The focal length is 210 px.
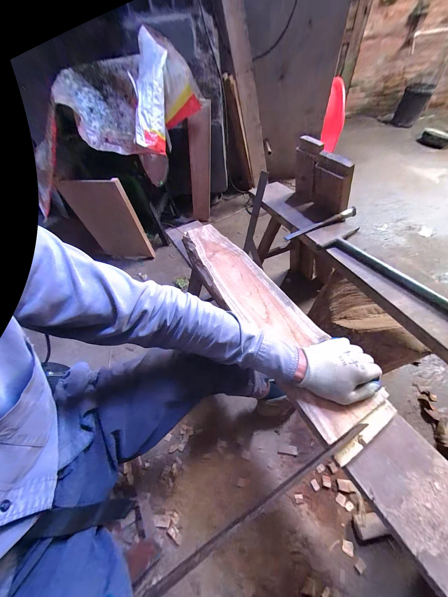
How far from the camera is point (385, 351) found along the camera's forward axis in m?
0.58

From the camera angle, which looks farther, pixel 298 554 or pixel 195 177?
pixel 195 177

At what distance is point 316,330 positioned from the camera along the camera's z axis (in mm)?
421

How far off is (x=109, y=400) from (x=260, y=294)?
1.247 feet

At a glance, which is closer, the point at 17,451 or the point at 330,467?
the point at 17,451

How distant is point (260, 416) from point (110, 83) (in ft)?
5.11

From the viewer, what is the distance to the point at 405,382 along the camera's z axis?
81.6 cm

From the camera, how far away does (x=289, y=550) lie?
55.9cm

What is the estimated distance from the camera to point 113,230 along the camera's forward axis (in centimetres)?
127.6

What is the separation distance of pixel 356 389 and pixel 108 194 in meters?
1.34

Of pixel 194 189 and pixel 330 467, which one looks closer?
pixel 330 467

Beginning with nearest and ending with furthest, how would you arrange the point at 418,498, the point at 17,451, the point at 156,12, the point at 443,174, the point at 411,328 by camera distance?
1. the point at 17,451
2. the point at 418,498
3. the point at 411,328
4. the point at 156,12
5. the point at 443,174

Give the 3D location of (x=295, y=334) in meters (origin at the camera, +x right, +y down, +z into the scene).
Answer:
(0.145, 0.073, 0.418)

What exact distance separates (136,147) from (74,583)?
1297mm

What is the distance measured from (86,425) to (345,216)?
0.88 metres

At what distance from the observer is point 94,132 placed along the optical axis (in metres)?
0.93

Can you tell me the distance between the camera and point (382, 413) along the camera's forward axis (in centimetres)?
33.4

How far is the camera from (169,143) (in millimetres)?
1254

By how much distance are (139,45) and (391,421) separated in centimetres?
148.2

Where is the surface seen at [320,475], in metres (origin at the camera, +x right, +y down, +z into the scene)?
(0.302, 0.555, 0.650)

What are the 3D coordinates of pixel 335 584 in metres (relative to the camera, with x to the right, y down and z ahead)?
(0.280, 0.723, 0.523)

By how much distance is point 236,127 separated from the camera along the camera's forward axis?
1.40 meters

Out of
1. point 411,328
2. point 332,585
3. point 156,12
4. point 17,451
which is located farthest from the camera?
point 156,12
